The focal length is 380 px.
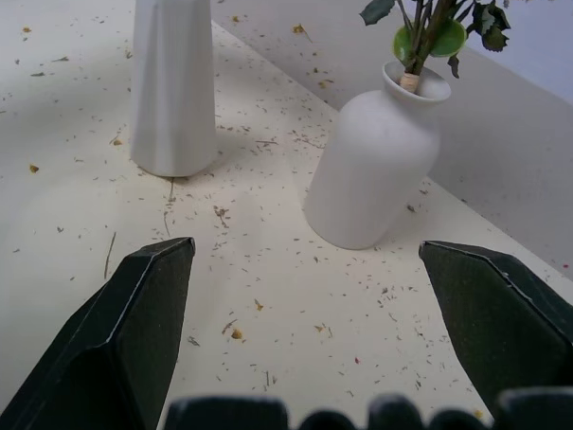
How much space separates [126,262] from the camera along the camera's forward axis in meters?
0.076

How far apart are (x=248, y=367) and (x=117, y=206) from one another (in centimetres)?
16.1

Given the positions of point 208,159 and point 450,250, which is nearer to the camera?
point 450,250

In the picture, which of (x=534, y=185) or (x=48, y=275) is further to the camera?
(x=534, y=185)

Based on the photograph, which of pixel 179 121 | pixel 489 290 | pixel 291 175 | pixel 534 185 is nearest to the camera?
pixel 489 290

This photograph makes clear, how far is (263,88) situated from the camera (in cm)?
44.8

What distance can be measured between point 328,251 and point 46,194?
0.753ft

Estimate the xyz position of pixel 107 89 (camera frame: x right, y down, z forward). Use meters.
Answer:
(-0.183, -0.129, 0.378)

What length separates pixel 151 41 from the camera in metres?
0.244

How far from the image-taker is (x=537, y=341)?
0.212 feet

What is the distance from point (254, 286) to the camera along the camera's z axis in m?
0.282

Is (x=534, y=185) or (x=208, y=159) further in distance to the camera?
(x=534, y=185)

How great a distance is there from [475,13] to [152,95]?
21.8 centimetres

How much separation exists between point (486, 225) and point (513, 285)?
1.182 ft

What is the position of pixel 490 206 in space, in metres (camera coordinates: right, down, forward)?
(0.225, -0.010, 0.416)

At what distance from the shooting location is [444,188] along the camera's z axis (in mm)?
417

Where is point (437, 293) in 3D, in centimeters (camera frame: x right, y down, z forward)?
(4.0, 2.1, 9.9)

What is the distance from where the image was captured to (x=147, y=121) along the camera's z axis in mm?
283

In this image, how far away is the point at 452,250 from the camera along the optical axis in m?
0.092

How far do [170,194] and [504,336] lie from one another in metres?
0.283

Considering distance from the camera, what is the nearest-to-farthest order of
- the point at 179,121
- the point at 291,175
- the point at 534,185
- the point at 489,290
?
the point at 489,290 → the point at 179,121 → the point at 291,175 → the point at 534,185

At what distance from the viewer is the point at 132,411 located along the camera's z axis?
2.50 inches

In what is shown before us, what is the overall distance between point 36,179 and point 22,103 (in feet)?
0.326
